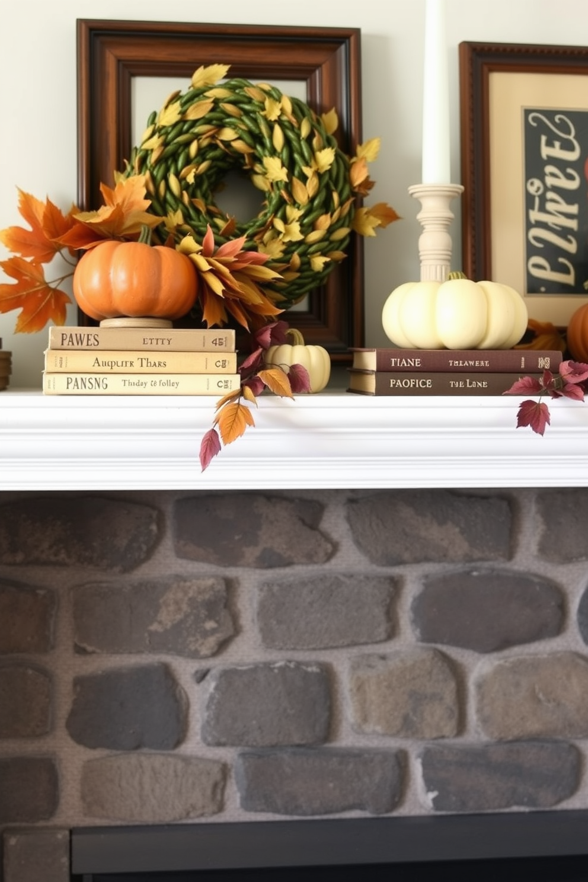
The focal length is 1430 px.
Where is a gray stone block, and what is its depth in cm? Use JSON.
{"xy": [320, 782], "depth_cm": 184.6}
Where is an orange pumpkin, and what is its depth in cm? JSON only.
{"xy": [134, 281], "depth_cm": 163.2}
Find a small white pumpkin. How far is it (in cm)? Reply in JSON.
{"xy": [454, 315], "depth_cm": 164.2}
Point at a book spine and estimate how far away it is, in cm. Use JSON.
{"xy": [140, 383], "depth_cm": 160.8}
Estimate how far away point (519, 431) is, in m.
1.655
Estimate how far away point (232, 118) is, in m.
1.765
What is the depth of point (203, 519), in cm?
181.8
